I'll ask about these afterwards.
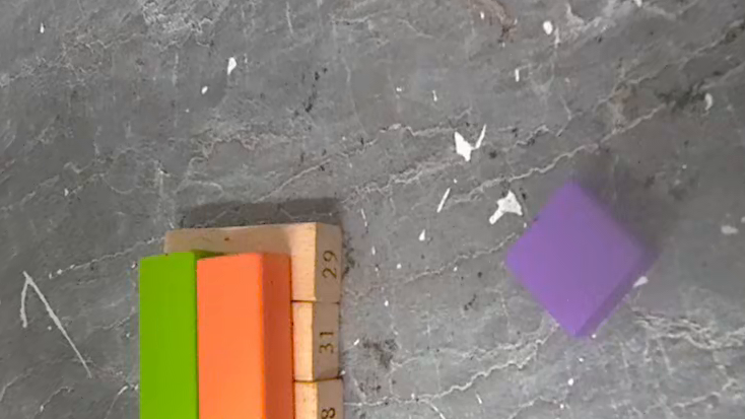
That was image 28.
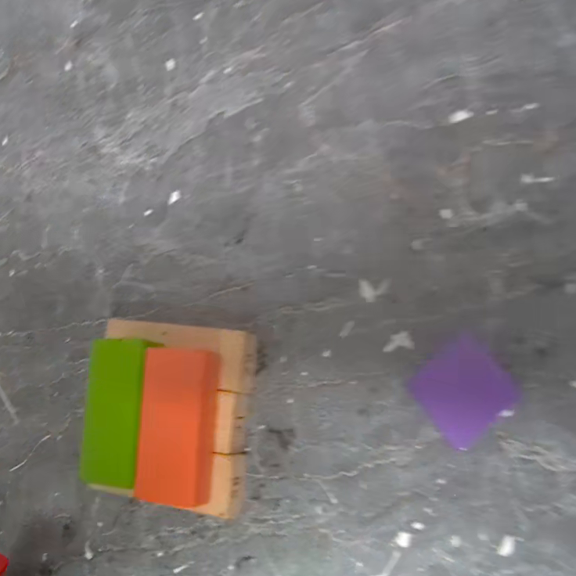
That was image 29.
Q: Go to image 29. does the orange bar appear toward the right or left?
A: left
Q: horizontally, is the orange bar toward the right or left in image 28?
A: left
